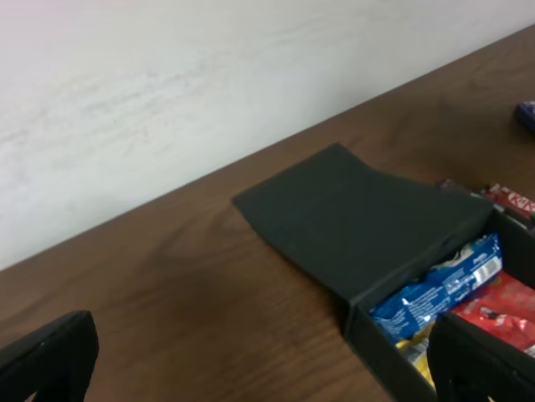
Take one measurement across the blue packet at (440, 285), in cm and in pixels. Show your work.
Actual size ≈ 3.9 cm
Opposite edges: (430, 271), (454, 305)
Size in pixels = √((454 - 430)² + (305 - 271)²) = 42 px
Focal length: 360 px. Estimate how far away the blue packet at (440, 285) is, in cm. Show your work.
Depth = focal length × actual size / size in pixels = 360 × 3.9 / 42 = 33.4 cm
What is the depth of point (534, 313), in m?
0.343
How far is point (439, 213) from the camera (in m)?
0.402
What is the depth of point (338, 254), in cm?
40.0
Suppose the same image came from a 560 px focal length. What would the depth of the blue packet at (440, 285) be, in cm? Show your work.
Depth = focal length × actual size / size in pixels = 560 × 3.9 / 42 = 52.0 cm
